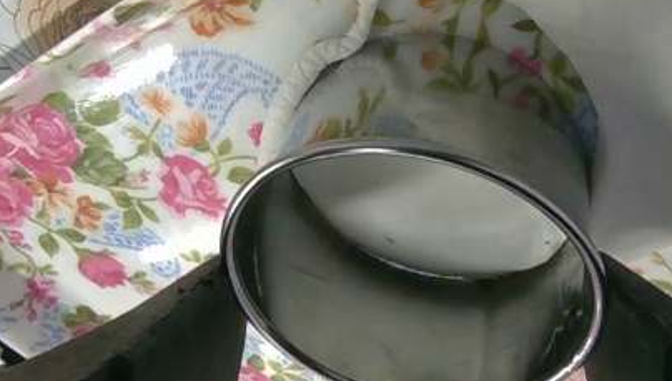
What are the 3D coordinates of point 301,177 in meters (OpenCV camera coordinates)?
(-0.007, -0.003, 0.153)

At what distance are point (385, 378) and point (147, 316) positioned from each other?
5.7cm

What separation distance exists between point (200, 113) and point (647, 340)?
0.341 feet

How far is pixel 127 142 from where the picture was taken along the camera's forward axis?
0.174 m

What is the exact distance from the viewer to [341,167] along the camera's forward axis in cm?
14.9

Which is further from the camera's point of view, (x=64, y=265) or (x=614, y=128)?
(x=64, y=265)

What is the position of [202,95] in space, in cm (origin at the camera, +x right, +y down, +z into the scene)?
(-2.8, -2.0, 15.8)

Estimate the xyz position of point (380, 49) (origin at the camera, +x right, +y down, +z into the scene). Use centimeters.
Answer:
(0.8, -2.6, 13.1)

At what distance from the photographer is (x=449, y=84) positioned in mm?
121

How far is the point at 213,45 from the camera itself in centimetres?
14.8

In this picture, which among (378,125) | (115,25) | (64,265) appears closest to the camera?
(378,125)

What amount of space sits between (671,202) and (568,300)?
29mm

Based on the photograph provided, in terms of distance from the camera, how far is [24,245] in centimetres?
21.1

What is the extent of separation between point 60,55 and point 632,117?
116mm

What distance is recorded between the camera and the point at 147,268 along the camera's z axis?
0.204 m

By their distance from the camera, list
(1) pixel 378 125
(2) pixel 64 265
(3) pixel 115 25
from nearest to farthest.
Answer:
1. (1) pixel 378 125
2. (3) pixel 115 25
3. (2) pixel 64 265

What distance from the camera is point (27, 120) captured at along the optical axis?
17.7 cm

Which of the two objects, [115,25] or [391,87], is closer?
[391,87]

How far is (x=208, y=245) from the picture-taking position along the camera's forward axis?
0.629ft

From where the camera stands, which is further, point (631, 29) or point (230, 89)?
point (230, 89)

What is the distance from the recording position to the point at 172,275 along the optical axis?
0.204 metres

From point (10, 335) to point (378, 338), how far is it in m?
0.131
